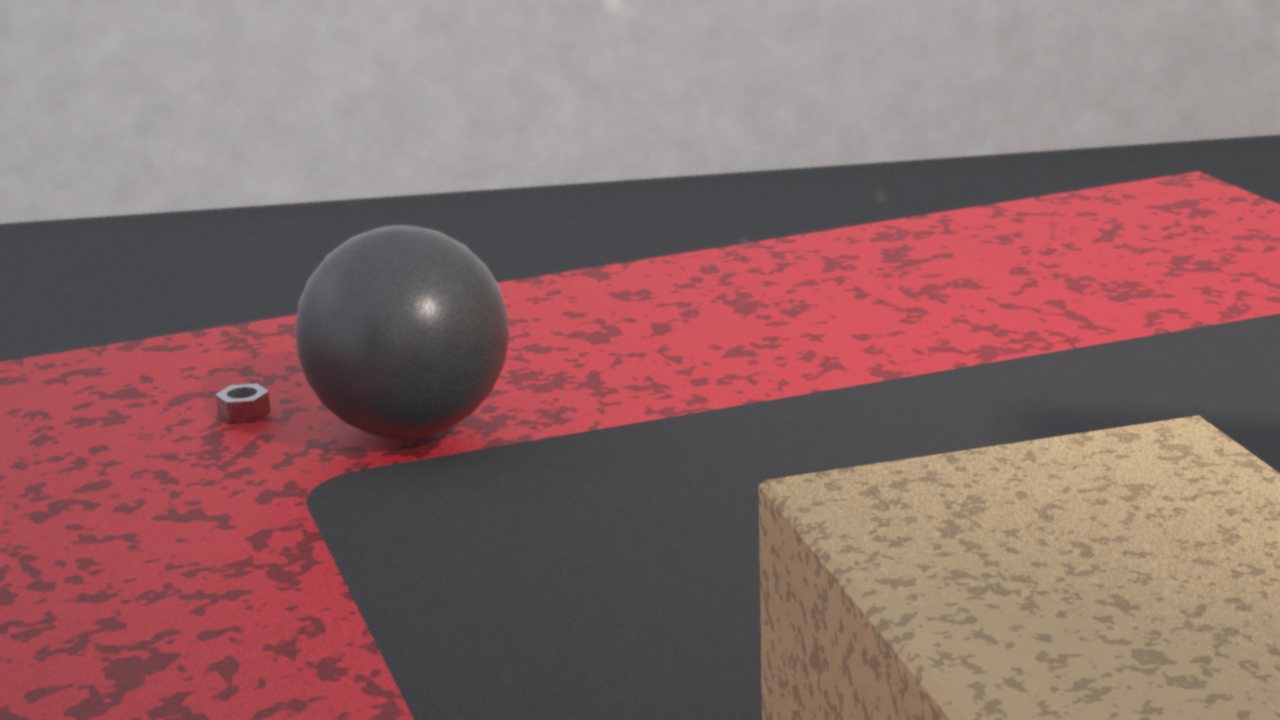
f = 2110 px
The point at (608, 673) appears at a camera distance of 338 mm.
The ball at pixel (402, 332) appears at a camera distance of 406 mm.
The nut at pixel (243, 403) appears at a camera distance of 440 mm.
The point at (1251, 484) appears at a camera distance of 226 mm.
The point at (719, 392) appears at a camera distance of 449 mm.
